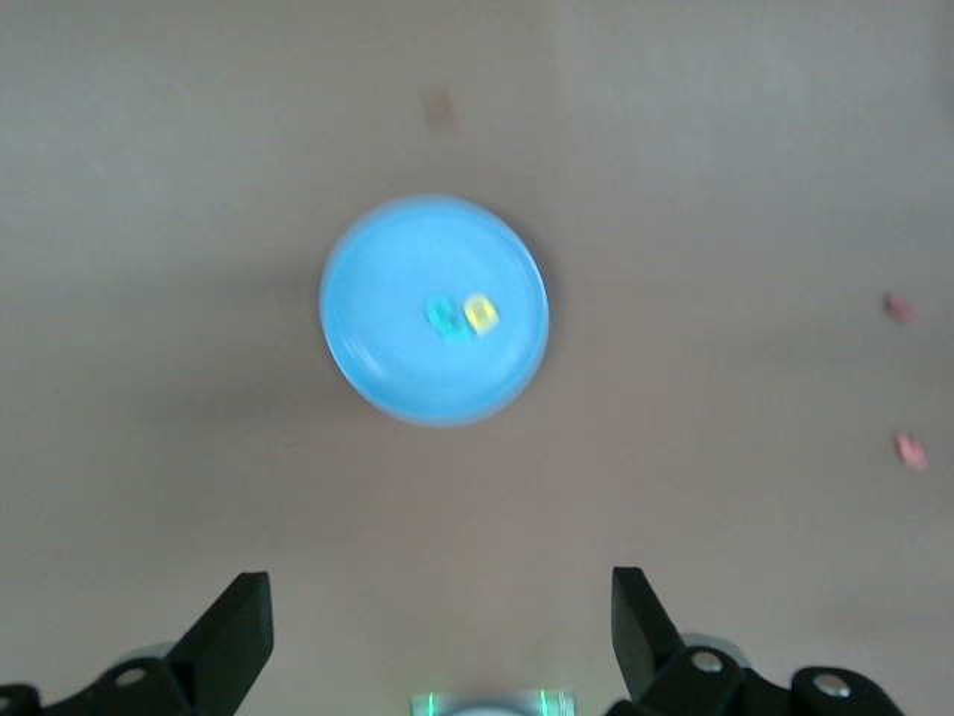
TCP to the blue plate at (436,316) along tool axis = 36.4 cm
Up/down to aim the gripper at the blue plate at (436,316) (camera frame) = Up
